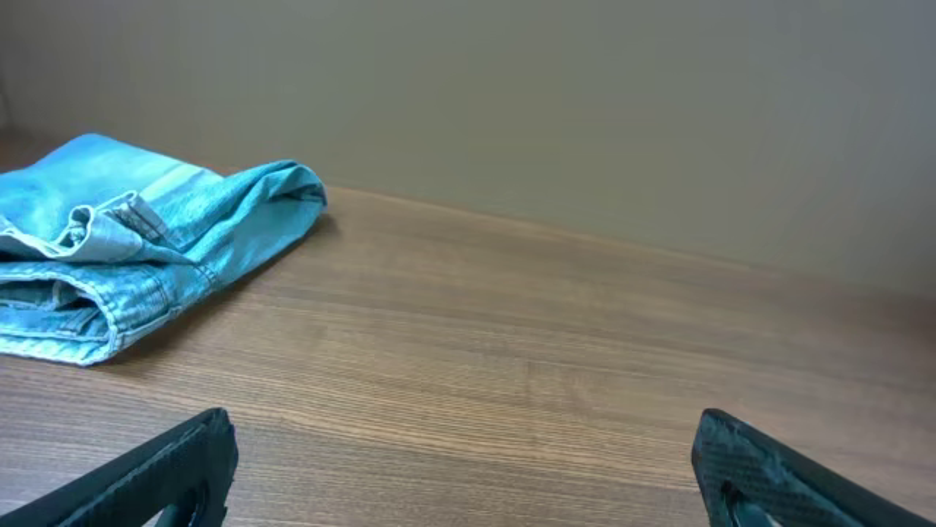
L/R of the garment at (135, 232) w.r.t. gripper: left
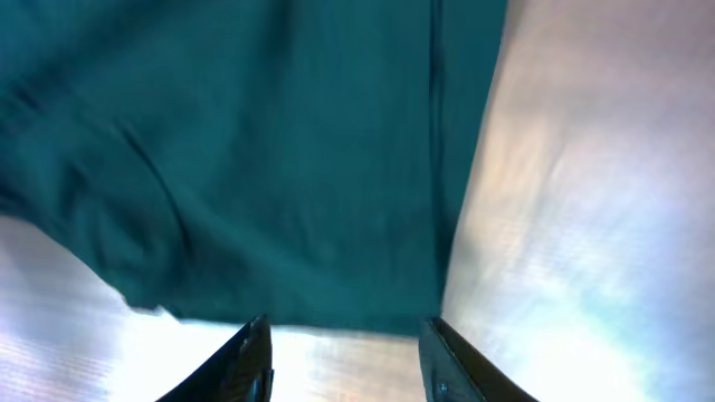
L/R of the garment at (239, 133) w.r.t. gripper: left
